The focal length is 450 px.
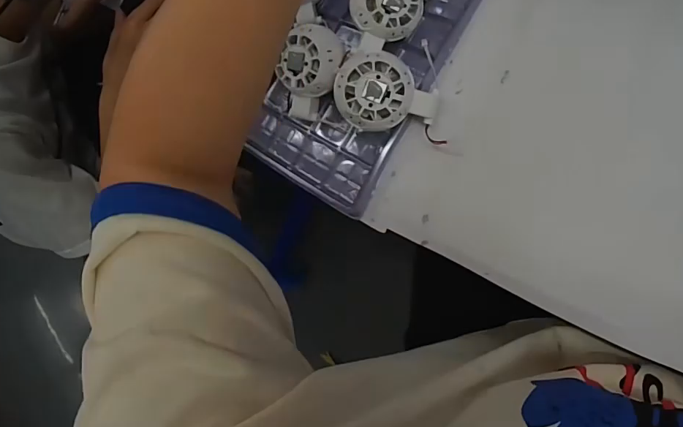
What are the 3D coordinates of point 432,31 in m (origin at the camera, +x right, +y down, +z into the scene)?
(0.077, -0.160, 0.369)

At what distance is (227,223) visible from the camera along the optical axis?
22.7cm

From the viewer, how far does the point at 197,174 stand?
23.9 cm

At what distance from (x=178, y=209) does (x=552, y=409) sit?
0.684 feet

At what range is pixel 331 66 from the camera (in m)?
0.362

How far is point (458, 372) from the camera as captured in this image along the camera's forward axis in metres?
0.247

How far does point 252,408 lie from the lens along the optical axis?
0.164 metres

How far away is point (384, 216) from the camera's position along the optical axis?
1.250 feet

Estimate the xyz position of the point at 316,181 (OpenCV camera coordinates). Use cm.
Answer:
(-2.2, -2.8, 39.9)

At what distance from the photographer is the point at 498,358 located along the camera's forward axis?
0.915 feet

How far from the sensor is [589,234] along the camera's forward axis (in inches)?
11.84

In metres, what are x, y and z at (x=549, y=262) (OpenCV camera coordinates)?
(0.156, 0.042, 0.317)

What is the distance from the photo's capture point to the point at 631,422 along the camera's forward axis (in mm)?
190
